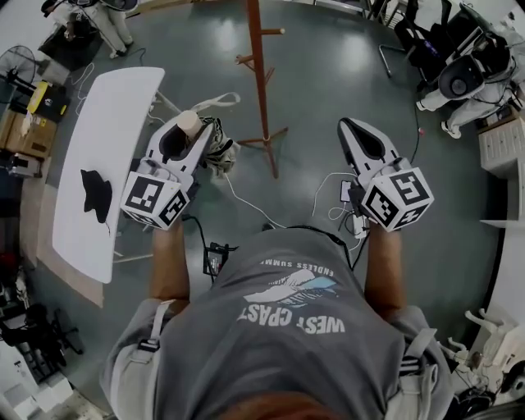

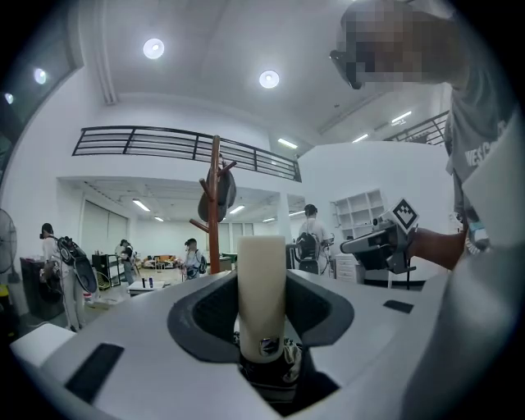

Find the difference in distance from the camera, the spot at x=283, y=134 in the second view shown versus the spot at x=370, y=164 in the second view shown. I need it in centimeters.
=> 219
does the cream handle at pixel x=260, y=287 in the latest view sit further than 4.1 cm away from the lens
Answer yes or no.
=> Yes.
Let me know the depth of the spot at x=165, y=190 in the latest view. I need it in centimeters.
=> 268
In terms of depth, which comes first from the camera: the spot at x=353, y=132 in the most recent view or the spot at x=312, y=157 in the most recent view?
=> spot at x=312, y=157 in the most recent view
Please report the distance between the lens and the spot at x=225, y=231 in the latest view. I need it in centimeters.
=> 607
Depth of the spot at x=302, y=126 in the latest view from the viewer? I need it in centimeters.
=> 408
